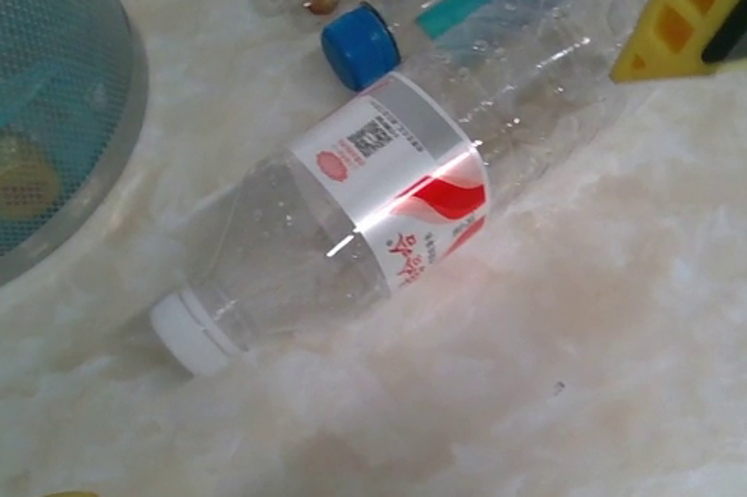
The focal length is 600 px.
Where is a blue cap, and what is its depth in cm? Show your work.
Location: (359, 44)
Opposite edges: (331, 66), (388, 30)
Apparent size = √((388 − 331)² + (66 − 30)²) = 67 px
Actual size ≈ 2.8 cm
Distance = focal length × actual size / apparent size = 600 × 2.8 / 67 = 25.1 cm
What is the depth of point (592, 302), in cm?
23.6
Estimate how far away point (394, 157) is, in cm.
19.5
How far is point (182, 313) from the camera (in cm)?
20.2
